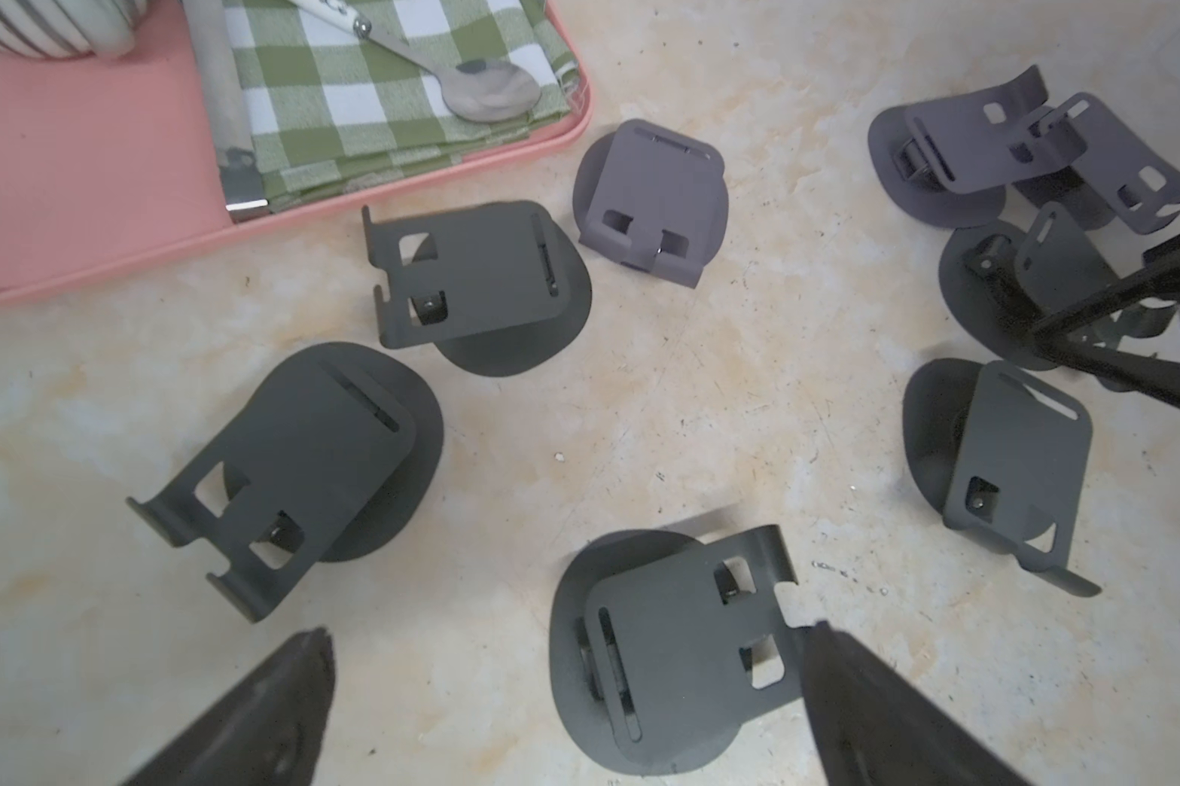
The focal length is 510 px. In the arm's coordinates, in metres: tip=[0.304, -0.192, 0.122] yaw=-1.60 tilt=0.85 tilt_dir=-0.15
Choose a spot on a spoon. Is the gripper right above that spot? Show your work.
Spoon: pixel (489, 89)
Where the gripper would land: (517, 608)
Error right in the image: about -0.021 m
Error up in the image: about 0.217 m
Image right, in the arm's axes = (cos(yaw), sin(yaw)) = (cos(-1.60), sin(-1.60)) = (-0.029, -1.000)
Image up, in the arm's axes = (-sin(yaw), cos(yaw)) = (1.000, -0.029)
Move = error right * image right + error up * image up = -0.021 * (-0.029, -1.000) + 0.217 * (1.000, -0.029) = (0.218, 0.015) m
Target = tip + move = (0.304, -0.192) + (0.218, 0.015) = (0.522, -0.177) m
Distance to move = sqrt(0.218^2 + 0.015^2) = 0.219 m
Lined up (within 0.02 m)? 0.219 >= 0.02, so no
